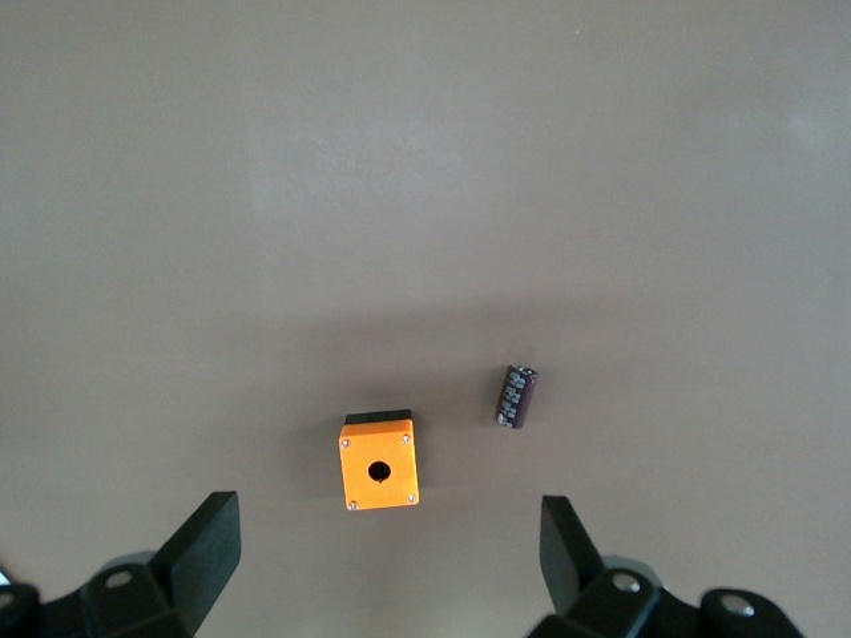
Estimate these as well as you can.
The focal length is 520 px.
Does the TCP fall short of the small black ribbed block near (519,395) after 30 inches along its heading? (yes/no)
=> no
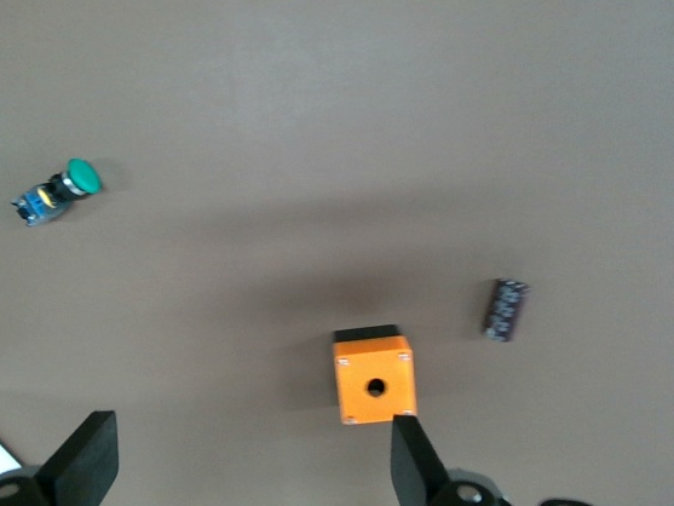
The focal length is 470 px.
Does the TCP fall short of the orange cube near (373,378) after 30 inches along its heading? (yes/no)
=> no
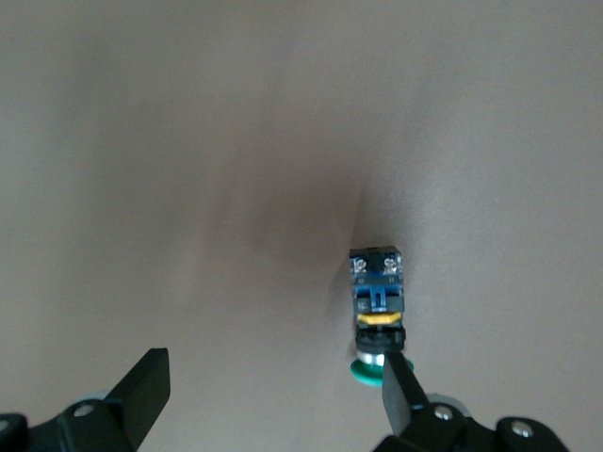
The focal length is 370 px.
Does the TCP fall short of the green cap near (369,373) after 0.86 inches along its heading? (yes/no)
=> yes
